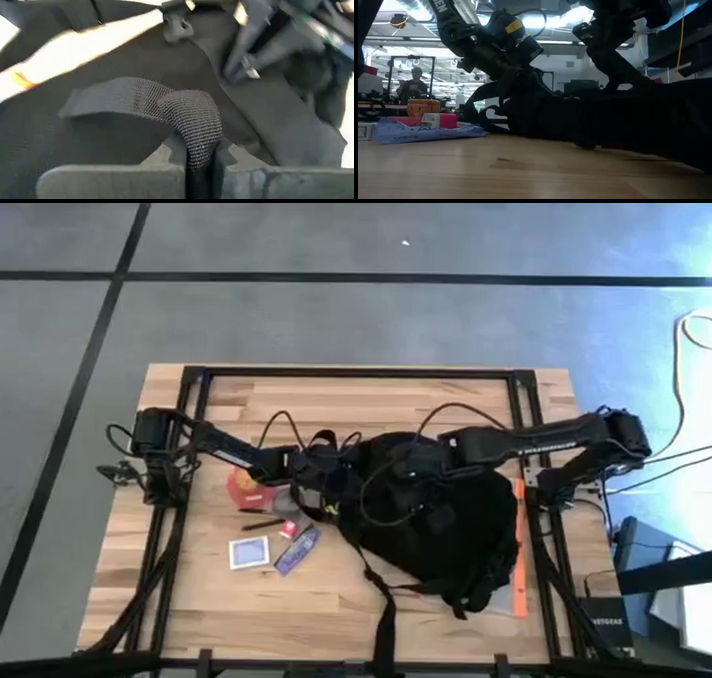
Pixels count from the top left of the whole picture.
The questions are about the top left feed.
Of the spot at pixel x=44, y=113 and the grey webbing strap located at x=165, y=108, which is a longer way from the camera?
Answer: spot at pixel x=44, y=113
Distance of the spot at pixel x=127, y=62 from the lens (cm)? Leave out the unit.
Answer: 22.0
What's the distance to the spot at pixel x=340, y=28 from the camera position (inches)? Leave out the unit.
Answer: 5.5
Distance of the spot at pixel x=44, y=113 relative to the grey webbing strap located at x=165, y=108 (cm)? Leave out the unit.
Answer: 18.3
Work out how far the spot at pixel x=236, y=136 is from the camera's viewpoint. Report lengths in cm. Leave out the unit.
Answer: 18.7
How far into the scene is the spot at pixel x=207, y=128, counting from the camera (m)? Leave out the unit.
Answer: 0.077
